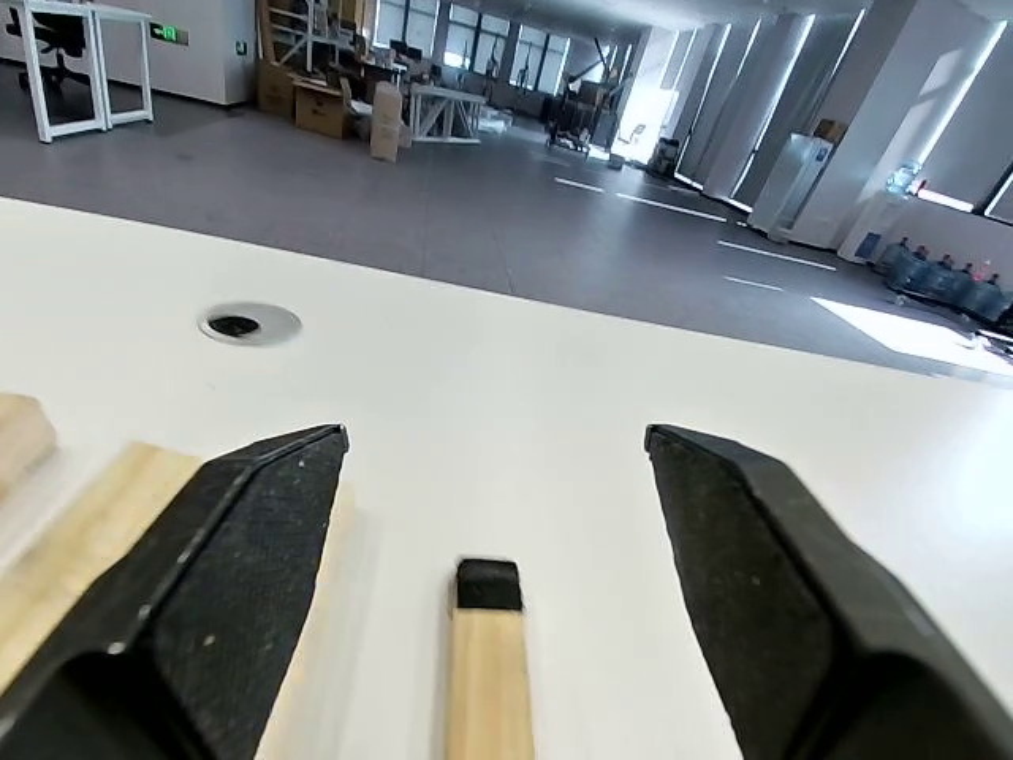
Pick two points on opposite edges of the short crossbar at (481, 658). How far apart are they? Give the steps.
Physical span ≈ 2.6 cm
Edges: (450, 658), (526, 658)
Span in pixels = 526 - 450 = 76 px
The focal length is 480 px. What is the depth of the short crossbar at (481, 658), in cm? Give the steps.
Depth = focal length * physical span / span in pixels = 480 * 2.6 / 76 = 16.4 cm
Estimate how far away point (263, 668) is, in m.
0.069
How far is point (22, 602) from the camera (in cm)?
12.9
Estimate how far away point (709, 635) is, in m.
0.073
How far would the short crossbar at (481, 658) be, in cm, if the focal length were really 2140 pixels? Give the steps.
Depth = focal length * physical span / span in pixels = 2140 * 2.6 / 76 = 73.2 cm
